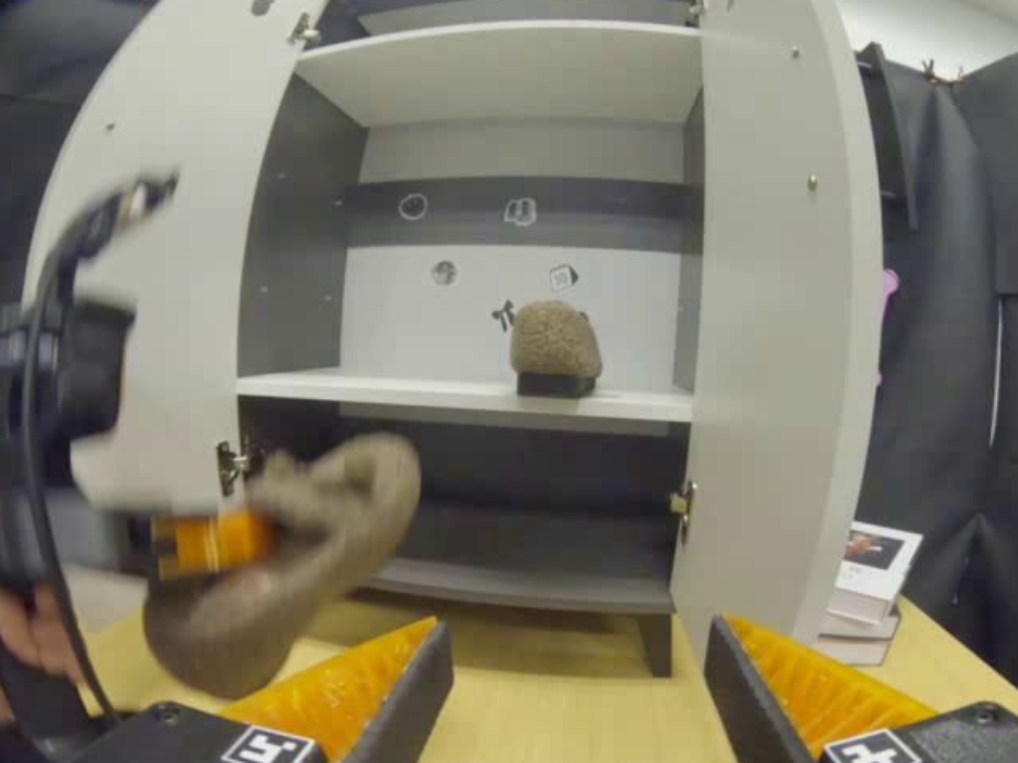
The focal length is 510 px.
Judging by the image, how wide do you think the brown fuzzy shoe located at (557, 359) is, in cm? Around 7.1 cm.
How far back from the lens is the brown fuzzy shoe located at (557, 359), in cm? Around 39.8 cm.
